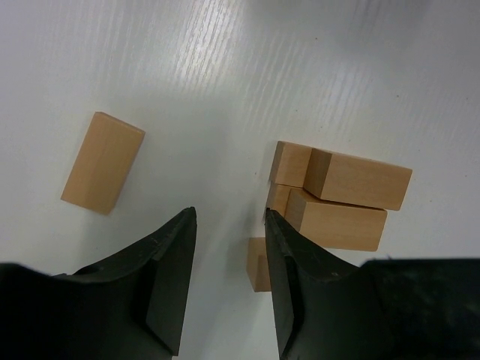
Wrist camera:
### Which side of the tan wood block at (257, 265), left or right in the camera view, faces away from the smaller tan block at (335, 225)?
(1) right
(2) left
2

### If a vertical crop line were drawn between the smaller tan block at (335, 225) and the tan wood block at (257, 265), which side, left or right, should you keep to retain the tan wood block at (257, 265)?
(1) right
(2) left
2

